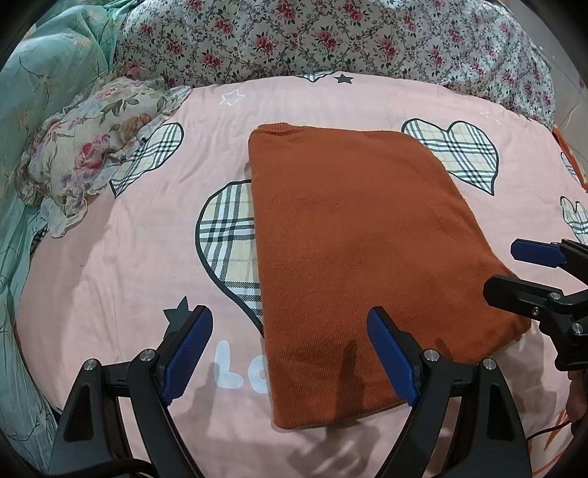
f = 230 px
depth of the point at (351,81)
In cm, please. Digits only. 38.1
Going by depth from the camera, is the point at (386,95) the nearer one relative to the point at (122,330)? nope
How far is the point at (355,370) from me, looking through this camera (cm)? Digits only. 13.2
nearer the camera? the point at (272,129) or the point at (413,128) point at (272,129)
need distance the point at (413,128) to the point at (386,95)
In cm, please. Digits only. 10.6
